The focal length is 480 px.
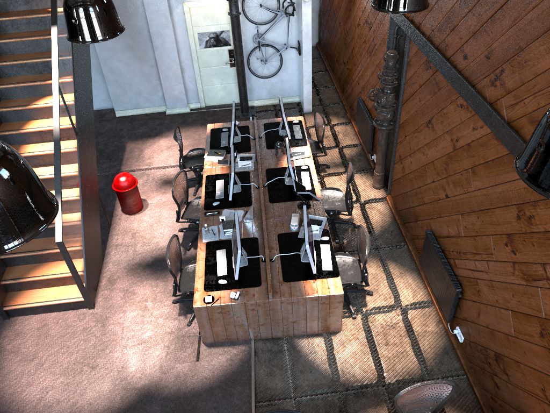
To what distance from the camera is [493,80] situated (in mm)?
4260

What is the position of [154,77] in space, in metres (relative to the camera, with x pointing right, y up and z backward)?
(-2.55, 2.73, -10.08)

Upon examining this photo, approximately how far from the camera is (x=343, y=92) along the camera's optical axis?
34.4 ft

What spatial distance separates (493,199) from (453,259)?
4.26 ft

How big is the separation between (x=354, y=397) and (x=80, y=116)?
17.2ft

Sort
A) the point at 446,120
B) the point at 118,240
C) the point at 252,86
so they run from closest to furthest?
the point at 446,120
the point at 118,240
the point at 252,86

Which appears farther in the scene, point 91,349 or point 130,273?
point 130,273

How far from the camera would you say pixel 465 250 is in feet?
17.1

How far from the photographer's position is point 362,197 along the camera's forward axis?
7943mm

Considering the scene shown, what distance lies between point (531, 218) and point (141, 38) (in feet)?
26.8

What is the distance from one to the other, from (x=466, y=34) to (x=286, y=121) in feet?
11.4

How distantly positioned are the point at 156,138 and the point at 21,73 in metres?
3.11

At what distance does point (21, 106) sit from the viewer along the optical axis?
6.70 m

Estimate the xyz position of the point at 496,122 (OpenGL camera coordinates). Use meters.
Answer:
(1.95, 0.74, -4.20)

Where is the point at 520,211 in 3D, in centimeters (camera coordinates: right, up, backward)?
(209, -4, -405)

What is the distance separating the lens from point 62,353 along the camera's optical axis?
5.94 m

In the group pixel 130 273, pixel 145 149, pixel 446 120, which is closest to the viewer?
pixel 446 120

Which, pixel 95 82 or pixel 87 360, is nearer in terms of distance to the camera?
pixel 87 360

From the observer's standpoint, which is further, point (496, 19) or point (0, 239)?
point (496, 19)

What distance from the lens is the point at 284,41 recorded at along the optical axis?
383 inches

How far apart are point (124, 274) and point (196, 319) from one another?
6.00 feet

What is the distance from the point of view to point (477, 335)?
5.15 metres

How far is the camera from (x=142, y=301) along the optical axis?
256 inches
